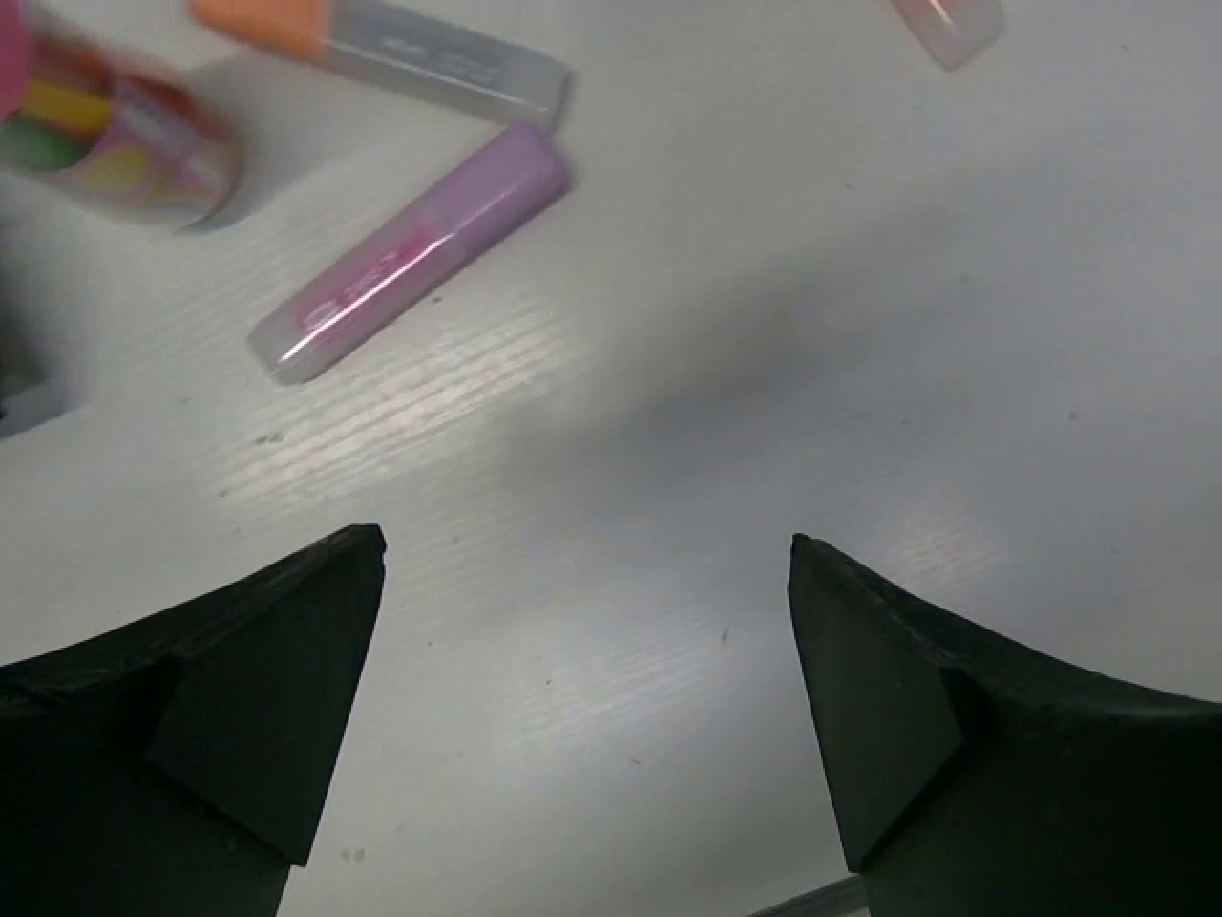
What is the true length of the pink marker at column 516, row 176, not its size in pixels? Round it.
12 cm
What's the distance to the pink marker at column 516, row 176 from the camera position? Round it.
23 cm
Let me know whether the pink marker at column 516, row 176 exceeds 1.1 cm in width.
Yes
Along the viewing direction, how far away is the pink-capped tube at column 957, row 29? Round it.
24 cm
